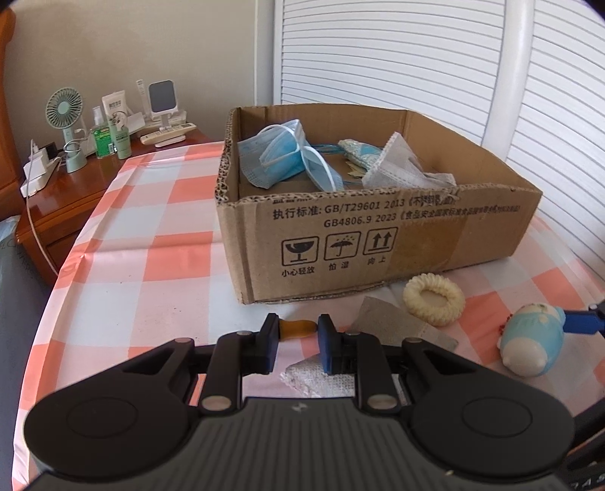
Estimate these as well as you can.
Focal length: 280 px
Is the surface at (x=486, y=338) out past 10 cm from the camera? Yes
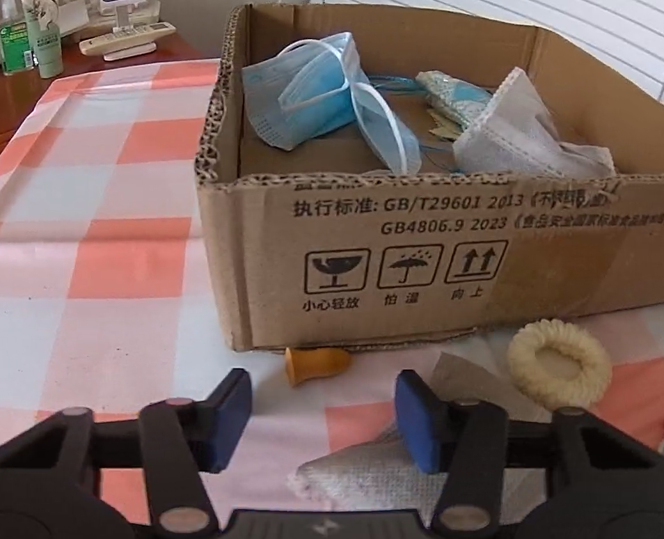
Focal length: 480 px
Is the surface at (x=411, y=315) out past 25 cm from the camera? No
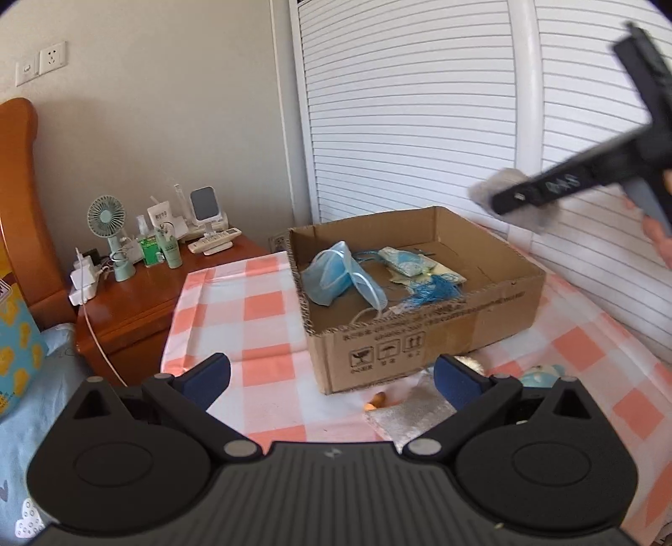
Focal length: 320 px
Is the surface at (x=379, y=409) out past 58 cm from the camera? No
